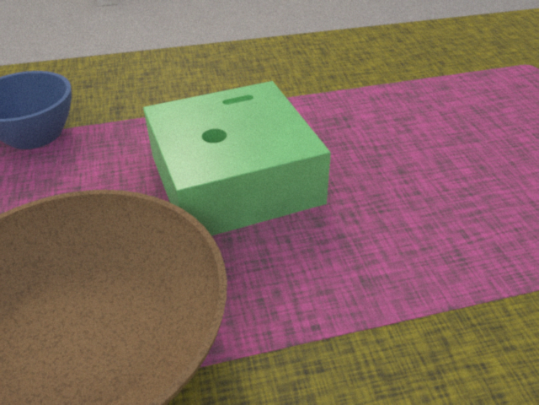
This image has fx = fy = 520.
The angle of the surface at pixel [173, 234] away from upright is 37 deg.
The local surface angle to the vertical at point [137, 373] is 90 deg.
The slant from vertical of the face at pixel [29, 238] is 43 deg.
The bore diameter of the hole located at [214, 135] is 0.7 inches.
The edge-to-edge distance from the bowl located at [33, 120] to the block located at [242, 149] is 2.9 inches.
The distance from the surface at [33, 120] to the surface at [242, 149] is 6.9 inches.
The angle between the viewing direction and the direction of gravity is 48 deg.
